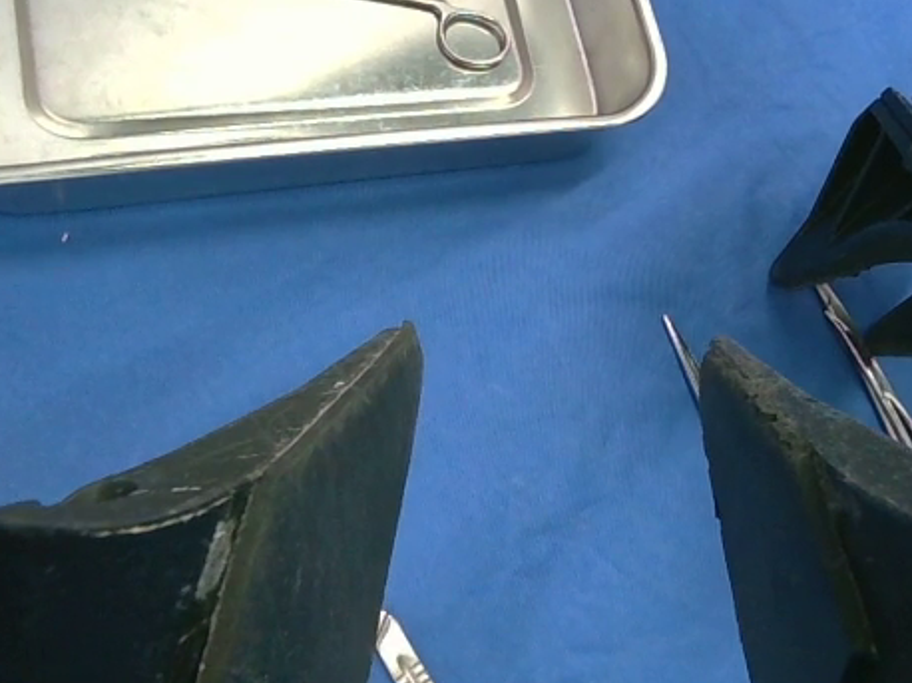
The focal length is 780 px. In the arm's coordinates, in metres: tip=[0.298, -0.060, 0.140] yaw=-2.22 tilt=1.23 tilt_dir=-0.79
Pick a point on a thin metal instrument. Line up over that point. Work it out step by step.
Thin metal instrument: at (409, 674)
Where the gripper would land: (423, 424)
Error right in the picture ≈ -0.001 m
Error up in the picture ≈ -0.073 m
Picture right, in the arm's axes = (cos(yaw), sin(yaw)) = (cos(-2.22), sin(-2.22)) = (-0.605, -0.797)
Picture up, in the arm's axes = (-sin(yaw), cos(yaw)) = (0.797, -0.605)
Move = error right * picture right + error up * picture up = -0.001 * (-0.605, -0.797) + (-0.073) * (0.797, -0.605) = (-0.058, 0.045) m
New position = tip + move = (0.298, -0.060) + (-0.058, 0.045) = (0.240, -0.015) m
Length of the move = sqrt((-0.058)^2 + 0.045^2) = 0.073 m
Lined up to begin with (within 0.02 m)? 0.073 >= 0.02, so no
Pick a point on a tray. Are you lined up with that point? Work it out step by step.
Tray: at (108, 80)
Where the gripper would land: (423, 424)
Error right in the picture ≈ -0.112 m
Error up in the picture ≈ 0.107 m
Picture right, in the arm's axes = (cos(yaw), sin(yaw)) = (cos(-2.22), sin(-2.22)) = (-0.605, -0.797)
Picture up, in the arm's axes = (-sin(yaw), cos(yaw)) = (0.797, -0.605)
Move = error right * picture right + error up * picture up = -0.112 * (-0.605, -0.797) + 0.107 * (0.797, -0.605) = (0.153, 0.025) m
New position = tip + move = (0.298, -0.060) + (0.153, 0.025) = (0.451, -0.035) m
Length of the move = sqrt(0.153^2 + 0.025^2) = 0.155 m
Lined up (within 0.02 m)? 0.155 >= 0.02, so no
